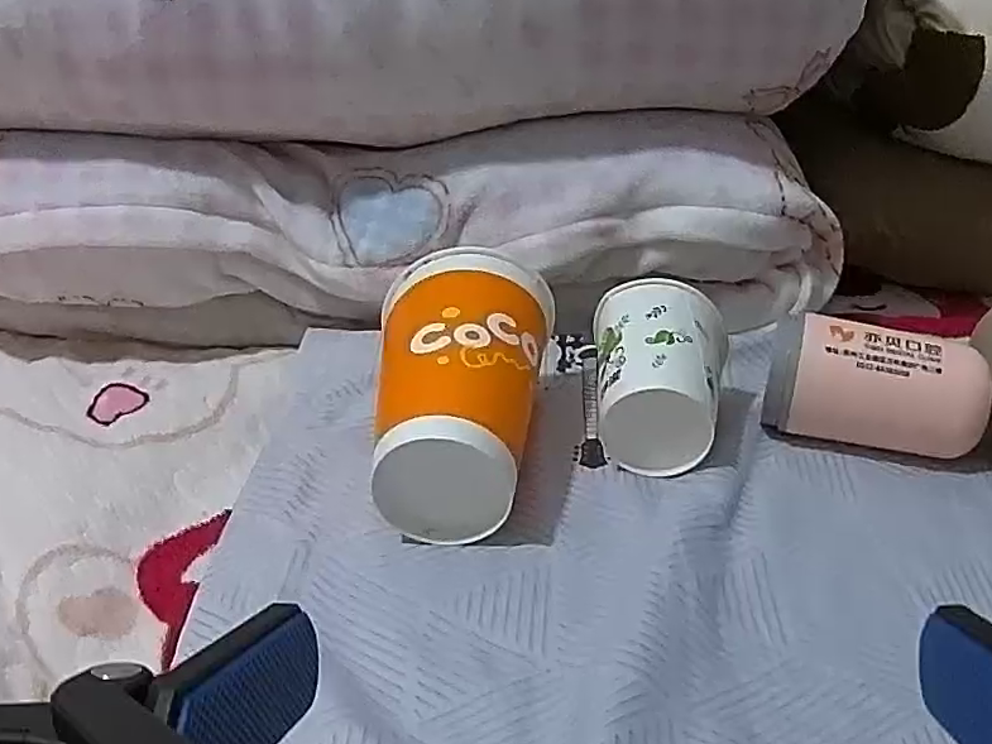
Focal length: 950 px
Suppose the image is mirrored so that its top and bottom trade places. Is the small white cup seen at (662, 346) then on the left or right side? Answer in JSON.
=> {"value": "right"}
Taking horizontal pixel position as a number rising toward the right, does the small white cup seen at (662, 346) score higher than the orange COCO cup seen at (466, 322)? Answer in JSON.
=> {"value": "yes"}
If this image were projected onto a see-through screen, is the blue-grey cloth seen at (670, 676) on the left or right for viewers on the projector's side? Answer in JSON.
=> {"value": "right"}
